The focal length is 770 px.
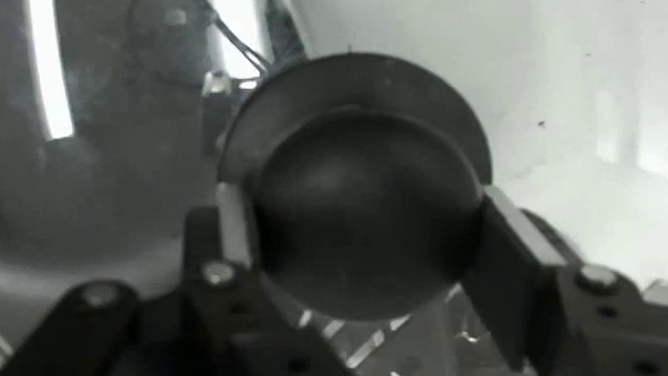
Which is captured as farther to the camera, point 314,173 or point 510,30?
point 510,30

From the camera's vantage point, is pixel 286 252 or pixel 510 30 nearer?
pixel 286 252

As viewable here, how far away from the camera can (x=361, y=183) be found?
0.16 m

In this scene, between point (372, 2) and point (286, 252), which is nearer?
point (286, 252)

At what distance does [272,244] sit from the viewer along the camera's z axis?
0.16 meters

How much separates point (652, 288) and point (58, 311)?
0.29 meters

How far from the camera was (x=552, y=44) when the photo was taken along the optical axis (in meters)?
0.33

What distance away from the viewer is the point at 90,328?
10.7 centimetres

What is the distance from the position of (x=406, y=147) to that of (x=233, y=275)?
0.168ft

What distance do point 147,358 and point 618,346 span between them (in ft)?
0.21

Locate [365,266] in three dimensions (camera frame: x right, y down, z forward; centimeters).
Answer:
(0.6, 1.6, 16.2)

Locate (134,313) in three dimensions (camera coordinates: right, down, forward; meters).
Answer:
(-0.030, 0.019, 0.113)

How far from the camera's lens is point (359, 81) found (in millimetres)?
177

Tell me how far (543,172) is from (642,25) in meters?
0.07

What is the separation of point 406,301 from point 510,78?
0.19 metres

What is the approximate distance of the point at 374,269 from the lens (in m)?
0.16

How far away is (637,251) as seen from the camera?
1.148 ft

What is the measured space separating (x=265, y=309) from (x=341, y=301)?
4.9 centimetres

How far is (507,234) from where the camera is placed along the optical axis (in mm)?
153

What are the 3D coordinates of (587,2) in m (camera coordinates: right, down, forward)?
(0.099, -0.074, 0.322)

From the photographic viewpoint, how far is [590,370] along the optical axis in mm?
106
